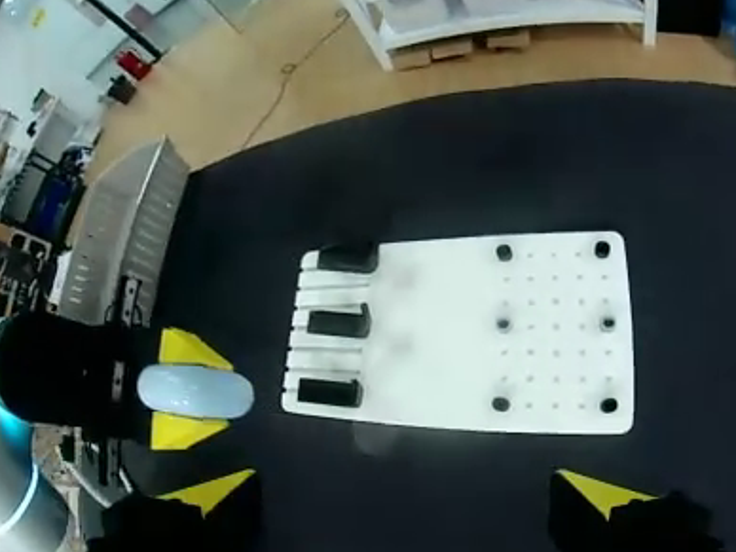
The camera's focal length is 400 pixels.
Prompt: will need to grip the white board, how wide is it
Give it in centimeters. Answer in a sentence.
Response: To fit around the white board, the fingers should spread 15.5 centimetres.

